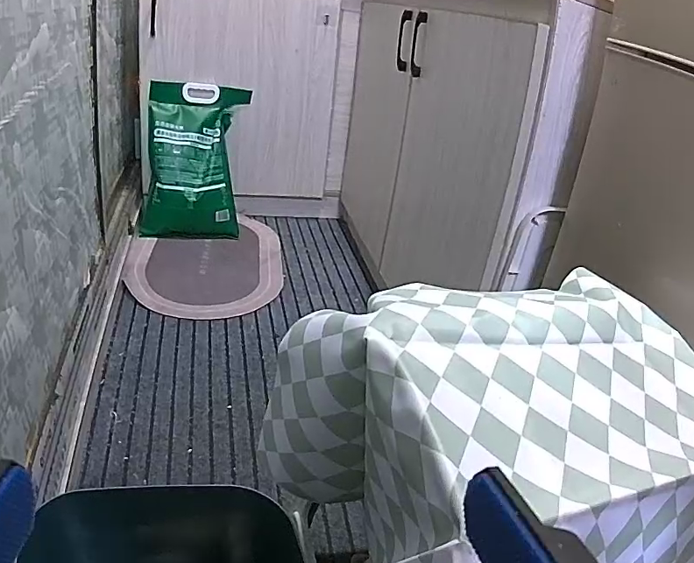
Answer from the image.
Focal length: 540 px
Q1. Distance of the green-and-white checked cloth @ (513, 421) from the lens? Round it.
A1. 0.30 meters

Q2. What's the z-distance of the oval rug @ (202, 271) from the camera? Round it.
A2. 1.26 meters

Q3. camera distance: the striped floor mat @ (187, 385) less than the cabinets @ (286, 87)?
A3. yes

